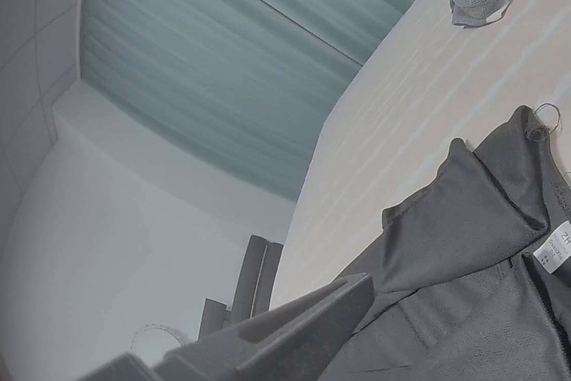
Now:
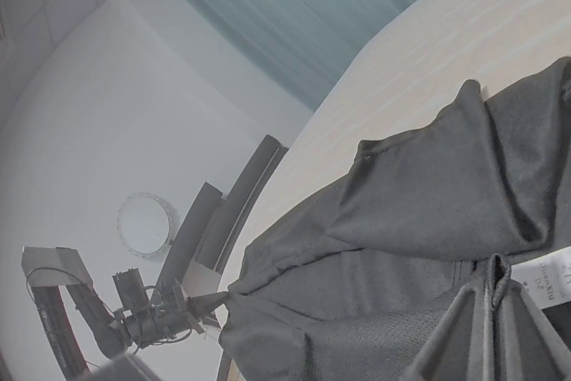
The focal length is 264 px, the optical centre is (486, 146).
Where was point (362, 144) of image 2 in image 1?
[385, 213]
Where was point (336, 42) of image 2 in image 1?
[294, 127]
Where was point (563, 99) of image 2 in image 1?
[527, 138]
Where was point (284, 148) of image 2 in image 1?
[275, 243]
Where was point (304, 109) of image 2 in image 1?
[282, 200]
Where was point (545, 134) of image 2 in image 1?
[524, 164]
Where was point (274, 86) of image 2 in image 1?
[245, 186]
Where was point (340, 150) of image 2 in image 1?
[352, 225]
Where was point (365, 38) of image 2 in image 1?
[321, 116]
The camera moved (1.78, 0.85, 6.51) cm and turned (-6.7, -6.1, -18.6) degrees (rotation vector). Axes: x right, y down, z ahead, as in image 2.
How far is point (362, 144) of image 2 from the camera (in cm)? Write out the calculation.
Same point in image 1: (385, 213)
Lens distortion: too large to triangulate
Estimated depth ≈ 21.7 cm
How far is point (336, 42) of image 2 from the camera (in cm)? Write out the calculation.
Same point in image 1: (294, 127)
Lens distortion: too large to triangulate
Estimated depth ≈ 174.5 cm
